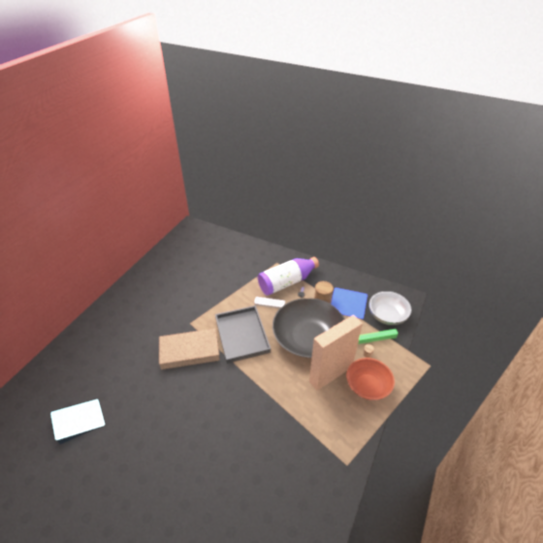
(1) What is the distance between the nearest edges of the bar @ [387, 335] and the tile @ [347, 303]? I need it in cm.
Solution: 5.9
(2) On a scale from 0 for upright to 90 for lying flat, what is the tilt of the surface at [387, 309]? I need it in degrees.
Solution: 89
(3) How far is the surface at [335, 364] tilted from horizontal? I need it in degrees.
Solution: 90
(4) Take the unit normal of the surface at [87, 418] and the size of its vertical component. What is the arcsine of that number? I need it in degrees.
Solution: 75
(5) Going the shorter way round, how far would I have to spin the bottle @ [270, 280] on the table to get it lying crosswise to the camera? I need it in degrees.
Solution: 31
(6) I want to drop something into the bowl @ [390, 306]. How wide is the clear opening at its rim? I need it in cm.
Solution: 9.9
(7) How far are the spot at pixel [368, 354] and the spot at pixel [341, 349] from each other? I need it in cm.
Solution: 13.9
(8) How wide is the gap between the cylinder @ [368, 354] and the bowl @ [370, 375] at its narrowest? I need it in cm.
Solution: 2.5
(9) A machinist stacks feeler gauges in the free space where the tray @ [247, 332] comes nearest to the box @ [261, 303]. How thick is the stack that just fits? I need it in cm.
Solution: 1.4
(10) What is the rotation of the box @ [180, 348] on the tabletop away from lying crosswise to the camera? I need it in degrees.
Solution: 11
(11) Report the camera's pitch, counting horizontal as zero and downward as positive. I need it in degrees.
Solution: 44
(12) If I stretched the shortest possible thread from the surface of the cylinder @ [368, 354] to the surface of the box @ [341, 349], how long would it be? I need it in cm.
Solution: 4.5
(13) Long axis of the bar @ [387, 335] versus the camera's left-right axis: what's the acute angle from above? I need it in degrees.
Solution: 11
